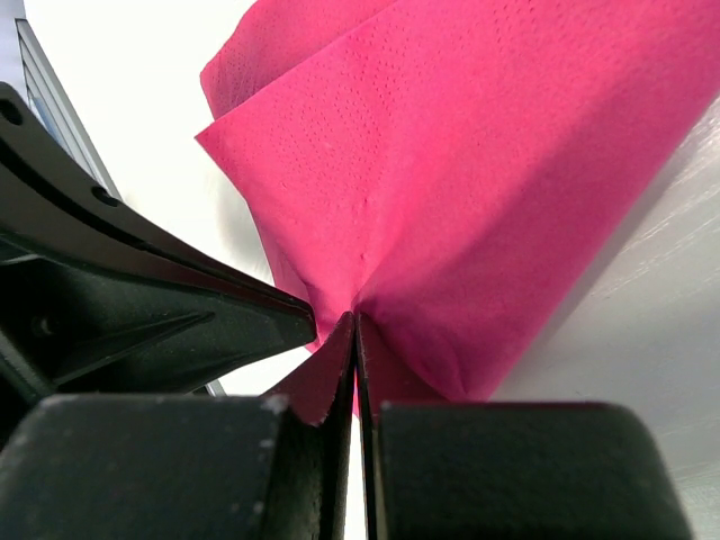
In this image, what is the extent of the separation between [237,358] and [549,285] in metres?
0.105

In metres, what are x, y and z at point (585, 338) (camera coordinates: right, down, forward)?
(0.050, 0.015, 0.097)

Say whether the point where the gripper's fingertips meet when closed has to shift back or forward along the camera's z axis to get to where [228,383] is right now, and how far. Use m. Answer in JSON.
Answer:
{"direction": "forward", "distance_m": 0.128}

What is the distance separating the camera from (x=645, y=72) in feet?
0.237

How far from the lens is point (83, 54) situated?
0.305 meters

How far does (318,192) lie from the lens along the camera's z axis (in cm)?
13.4

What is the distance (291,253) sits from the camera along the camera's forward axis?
155 mm

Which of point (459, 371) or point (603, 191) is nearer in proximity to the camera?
point (603, 191)

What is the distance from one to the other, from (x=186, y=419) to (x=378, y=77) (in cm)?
9.5

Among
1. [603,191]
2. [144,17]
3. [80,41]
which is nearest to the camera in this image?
[603,191]

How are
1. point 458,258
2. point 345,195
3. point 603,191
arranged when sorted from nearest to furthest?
point 603,191 < point 458,258 < point 345,195

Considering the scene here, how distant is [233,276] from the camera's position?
0.147 metres

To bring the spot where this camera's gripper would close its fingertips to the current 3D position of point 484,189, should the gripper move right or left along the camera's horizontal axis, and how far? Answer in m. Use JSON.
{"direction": "right", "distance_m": 0.030}

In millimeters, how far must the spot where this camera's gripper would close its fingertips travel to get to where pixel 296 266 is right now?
29

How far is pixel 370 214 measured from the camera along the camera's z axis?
12.7 cm

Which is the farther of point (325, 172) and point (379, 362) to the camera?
point (325, 172)

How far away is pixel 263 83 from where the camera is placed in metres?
0.143

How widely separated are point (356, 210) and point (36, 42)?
0.436m

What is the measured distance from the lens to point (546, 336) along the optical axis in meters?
0.103

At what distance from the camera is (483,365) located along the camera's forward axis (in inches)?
4.47

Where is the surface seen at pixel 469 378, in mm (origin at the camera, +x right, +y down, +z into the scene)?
(29, 29, 118)

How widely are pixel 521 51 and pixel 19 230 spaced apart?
4.82 inches

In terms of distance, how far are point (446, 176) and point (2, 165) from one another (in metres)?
0.115

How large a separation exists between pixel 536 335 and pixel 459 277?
0.023 m

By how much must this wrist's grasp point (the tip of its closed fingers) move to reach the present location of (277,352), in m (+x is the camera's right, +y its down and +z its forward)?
(-0.027, 0.011, 0.005)

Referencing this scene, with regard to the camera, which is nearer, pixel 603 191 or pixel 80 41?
pixel 603 191

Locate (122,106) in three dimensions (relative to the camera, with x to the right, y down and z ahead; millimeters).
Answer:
(-152, -104, 277)
